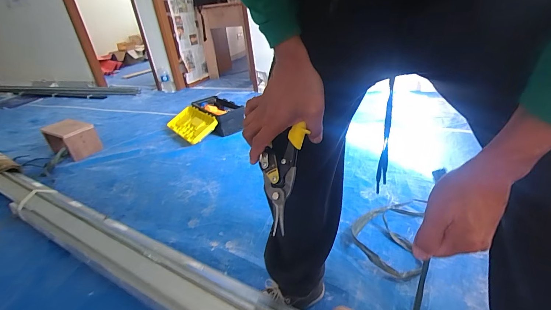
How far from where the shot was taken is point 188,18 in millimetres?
2531

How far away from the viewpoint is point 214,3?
253.6cm

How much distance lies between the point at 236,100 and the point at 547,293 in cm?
216.9

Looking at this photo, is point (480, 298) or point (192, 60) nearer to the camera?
point (480, 298)

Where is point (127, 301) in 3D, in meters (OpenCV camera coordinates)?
(-0.416, 0.414, 0.795)

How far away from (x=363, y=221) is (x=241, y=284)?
1.606 ft

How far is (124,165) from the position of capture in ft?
4.968

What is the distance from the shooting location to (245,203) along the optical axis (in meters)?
1.125

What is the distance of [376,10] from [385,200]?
2.688ft

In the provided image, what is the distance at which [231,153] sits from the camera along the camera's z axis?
4.911ft

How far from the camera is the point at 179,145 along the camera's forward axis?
1660mm

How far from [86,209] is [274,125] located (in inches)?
37.53

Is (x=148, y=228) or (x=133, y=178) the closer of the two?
(x=148, y=228)

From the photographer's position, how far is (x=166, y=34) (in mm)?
2466

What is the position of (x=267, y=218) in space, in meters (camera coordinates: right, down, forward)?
(-0.029, 0.228, 1.018)

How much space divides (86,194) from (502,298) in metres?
1.479

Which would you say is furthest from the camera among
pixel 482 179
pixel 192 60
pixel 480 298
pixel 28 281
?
pixel 192 60

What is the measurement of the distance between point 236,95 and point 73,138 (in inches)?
47.11

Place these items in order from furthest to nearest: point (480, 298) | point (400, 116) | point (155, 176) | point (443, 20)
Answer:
point (400, 116) > point (155, 176) > point (480, 298) > point (443, 20)

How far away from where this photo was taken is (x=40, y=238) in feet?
3.491

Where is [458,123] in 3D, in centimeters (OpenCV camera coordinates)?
(99.1, -17.1, 153.1)

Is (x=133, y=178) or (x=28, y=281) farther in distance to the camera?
(x=133, y=178)

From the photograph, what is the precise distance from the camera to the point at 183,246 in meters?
0.936
